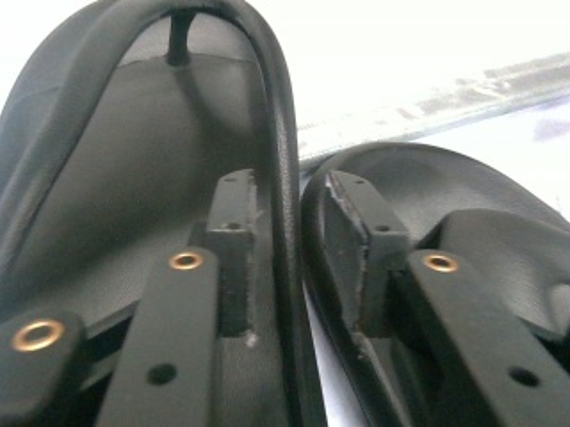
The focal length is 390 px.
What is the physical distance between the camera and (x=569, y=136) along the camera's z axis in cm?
22.0

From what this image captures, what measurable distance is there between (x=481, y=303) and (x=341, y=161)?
0.107m

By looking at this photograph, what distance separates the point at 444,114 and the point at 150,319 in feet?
0.660

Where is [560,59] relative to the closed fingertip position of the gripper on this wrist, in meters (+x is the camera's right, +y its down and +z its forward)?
(0.178, -0.095, 0.149)

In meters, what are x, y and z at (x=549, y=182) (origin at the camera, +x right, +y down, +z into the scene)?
(0.133, -0.016, 0.200)

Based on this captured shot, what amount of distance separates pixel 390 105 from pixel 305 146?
0.202 feet

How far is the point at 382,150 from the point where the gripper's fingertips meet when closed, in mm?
79

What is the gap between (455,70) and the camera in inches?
9.47

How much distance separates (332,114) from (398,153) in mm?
53

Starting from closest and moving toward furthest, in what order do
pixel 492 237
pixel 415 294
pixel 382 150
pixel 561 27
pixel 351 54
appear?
pixel 415 294 < pixel 492 237 < pixel 382 150 < pixel 351 54 < pixel 561 27

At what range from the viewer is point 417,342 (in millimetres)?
70

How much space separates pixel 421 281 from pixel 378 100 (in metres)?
0.168

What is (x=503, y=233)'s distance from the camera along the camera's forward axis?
0.103 meters

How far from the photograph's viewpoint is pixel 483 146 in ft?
0.687

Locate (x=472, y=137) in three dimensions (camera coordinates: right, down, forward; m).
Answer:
(0.101, -0.041, 0.213)

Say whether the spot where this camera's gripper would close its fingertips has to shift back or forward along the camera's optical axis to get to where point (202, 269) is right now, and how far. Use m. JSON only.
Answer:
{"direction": "back", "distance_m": 0.035}

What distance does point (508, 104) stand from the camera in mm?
226

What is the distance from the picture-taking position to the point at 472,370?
0.052 meters

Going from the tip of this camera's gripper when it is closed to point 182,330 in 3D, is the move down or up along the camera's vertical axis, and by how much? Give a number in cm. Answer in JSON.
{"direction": "down", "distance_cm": 2.2}

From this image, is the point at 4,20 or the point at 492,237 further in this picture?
the point at 4,20

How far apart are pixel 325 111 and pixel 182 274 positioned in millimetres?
158

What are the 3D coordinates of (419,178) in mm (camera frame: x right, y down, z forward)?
(55, -14, 162)

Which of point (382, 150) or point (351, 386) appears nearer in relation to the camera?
point (351, 386)

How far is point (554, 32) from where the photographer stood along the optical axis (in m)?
0.275

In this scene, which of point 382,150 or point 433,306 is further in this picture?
point 382,150

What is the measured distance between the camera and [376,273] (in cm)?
8.2

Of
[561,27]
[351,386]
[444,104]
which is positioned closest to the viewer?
[351,386]
